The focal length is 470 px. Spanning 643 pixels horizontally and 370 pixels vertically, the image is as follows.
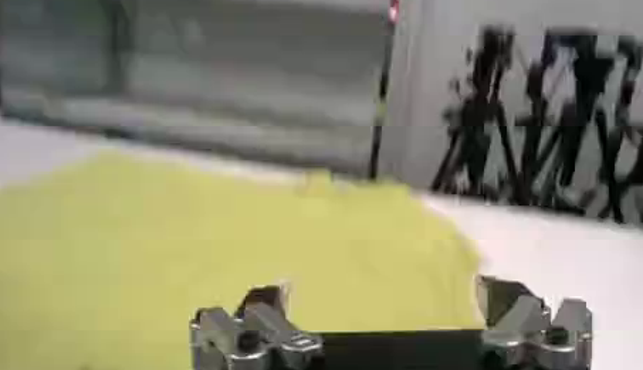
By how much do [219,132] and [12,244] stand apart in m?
0.823

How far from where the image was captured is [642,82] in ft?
4.697

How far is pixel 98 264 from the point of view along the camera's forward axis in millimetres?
416

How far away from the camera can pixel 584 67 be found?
3.706 feet

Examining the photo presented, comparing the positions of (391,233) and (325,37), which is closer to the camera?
(391,233)

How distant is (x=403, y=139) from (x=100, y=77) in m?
1.009

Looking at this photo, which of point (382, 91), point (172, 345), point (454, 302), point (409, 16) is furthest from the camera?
point (409, 16)

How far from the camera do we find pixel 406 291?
406 millimetres

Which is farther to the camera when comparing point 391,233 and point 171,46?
point 171,46

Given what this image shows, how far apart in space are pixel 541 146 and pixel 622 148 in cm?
31.3

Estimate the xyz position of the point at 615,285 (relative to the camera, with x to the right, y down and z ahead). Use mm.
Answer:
(299, 103, 444)

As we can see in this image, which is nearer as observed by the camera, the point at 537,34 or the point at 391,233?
the point at 391,233

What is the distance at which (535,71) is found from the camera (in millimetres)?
1128

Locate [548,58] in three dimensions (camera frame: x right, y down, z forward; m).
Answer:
(0.562, -0.313, 1.109)

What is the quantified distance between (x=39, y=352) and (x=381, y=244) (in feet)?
1.004

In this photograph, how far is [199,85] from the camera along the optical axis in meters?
1.616

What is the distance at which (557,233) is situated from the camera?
1.874ft

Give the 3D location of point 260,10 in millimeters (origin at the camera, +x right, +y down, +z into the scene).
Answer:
(-186, -543, 1501)

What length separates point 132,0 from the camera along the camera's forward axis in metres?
1.590

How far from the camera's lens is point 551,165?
121.6 cm

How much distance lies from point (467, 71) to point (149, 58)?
105.7 centimetres

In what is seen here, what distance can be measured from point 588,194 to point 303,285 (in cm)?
117.1

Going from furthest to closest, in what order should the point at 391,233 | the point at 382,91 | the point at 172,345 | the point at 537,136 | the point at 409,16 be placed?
the point at 409,16
the point at 537,136
the point at 382,91
the point at 391,233
the point at 172,345
